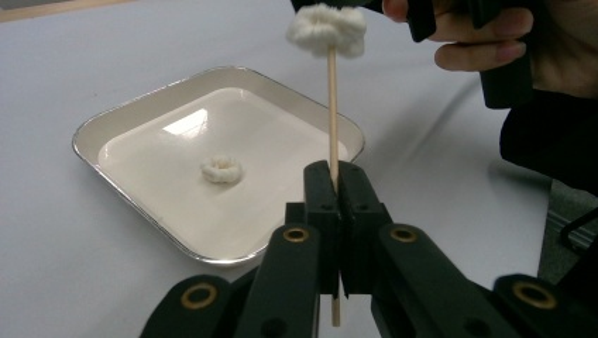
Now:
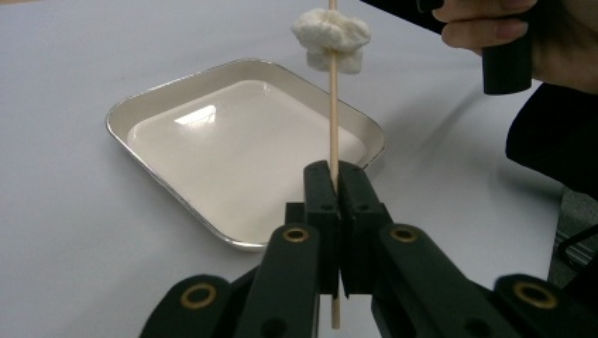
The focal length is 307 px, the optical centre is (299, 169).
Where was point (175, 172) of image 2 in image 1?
[148, 190]
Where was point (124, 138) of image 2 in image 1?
[94, 158]
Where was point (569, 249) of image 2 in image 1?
[571, 234]
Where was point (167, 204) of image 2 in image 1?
[138, 225]
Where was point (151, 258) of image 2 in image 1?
[121, 284]
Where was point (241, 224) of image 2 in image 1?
[218, 241]
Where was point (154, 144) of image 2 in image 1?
[126, 162]
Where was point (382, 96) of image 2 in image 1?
[365, 95]
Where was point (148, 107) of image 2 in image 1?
[119, 124]
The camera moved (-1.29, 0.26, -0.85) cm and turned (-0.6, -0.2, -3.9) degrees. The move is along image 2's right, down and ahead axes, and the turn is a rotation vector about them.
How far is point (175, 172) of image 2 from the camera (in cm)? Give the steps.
Same point in image 1: (148, 190)
Lens distortion: small
Corrected for the turn = (148, 190) rotated by (0.6, 0.2, 3.9) degrees = (148, 176)
Parallax in x = 148 - 175 = -27 px
Pixels from centre = 148 - 299 = -151 px
Depth = (focal length · move right - pixels from centre · move ahead) / parallax = (307 · (-1.29) - (-151) · (-0.85)) / (-27) = (-396.03 - 128.35) / (-27) = -524.38 / (-27) = 19.4 cm
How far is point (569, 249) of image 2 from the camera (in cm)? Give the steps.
Same point in image 1: (571, 234)
Lens distortion: small
Corrected for the turn = (571, 234) rotated by (0.6, 0.2, 3.9) degrees = (567, 249)
Parallax in x = 567 - 569 = -2 px, too small to triangulate
Depth by eye ≈ 97.1 cm
